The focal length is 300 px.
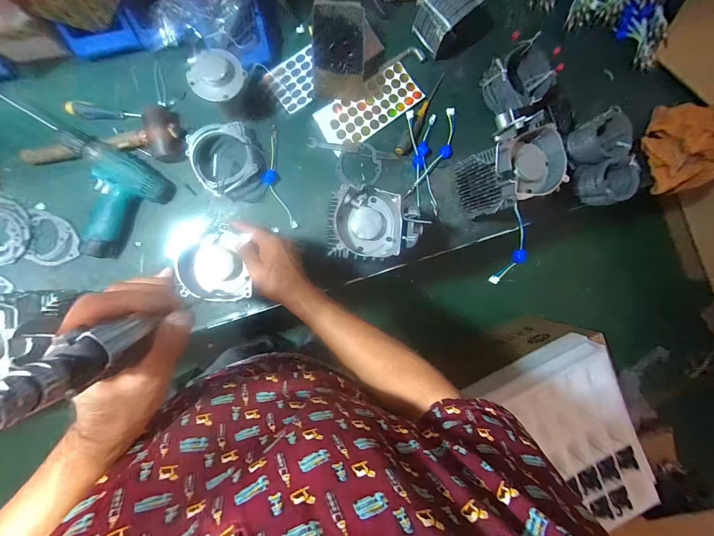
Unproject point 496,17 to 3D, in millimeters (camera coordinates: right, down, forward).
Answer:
(320, -574, 698)

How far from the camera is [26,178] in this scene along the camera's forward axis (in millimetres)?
604

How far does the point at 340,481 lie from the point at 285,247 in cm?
31.8

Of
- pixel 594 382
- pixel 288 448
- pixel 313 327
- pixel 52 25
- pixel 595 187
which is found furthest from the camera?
pixel 594 382

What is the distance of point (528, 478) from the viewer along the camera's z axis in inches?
9.66

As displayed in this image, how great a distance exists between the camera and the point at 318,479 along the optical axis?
195mm

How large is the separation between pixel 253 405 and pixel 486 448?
0.724 feet

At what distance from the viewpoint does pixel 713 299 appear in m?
1.21

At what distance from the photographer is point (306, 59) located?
25.97 inches

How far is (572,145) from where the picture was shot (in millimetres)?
720

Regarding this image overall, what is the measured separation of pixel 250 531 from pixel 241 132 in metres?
0.63

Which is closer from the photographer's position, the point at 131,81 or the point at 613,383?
the point at 131,81

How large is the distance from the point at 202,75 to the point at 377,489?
64.0 centimetres

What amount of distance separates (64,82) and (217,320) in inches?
21.95

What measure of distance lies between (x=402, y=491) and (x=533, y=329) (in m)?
1.45

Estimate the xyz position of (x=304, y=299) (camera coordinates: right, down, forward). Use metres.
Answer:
(-0.071, 0.043, 0.413)

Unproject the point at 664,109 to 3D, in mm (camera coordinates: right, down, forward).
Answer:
(737, -380, 729)

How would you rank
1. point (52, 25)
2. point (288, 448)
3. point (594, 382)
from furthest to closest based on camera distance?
point (594, 382)
point (52, 25)
point (288, 448)

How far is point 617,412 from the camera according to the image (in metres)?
0.95

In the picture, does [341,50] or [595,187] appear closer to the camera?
[341,50]

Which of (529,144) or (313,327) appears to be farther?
(529,144)

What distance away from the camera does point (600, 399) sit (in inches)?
36.58

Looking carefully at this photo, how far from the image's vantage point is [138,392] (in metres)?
0.24
